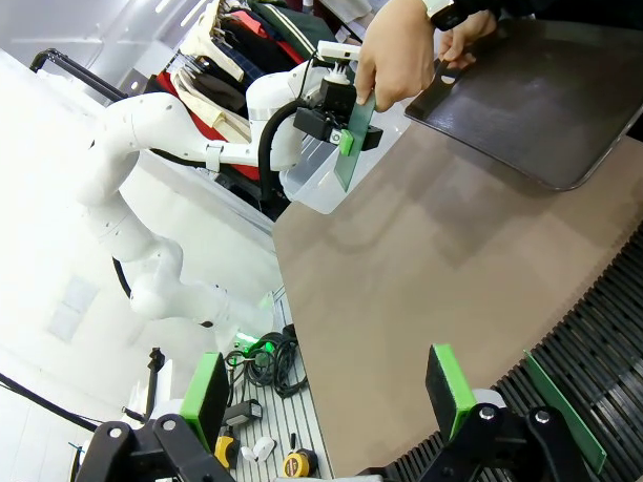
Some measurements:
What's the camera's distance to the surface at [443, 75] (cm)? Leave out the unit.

68

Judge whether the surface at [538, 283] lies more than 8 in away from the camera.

yep

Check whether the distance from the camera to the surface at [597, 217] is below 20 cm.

nope

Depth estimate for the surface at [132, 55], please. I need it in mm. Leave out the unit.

4535

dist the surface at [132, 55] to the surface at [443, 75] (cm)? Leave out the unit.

539

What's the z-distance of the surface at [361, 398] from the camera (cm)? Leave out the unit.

50

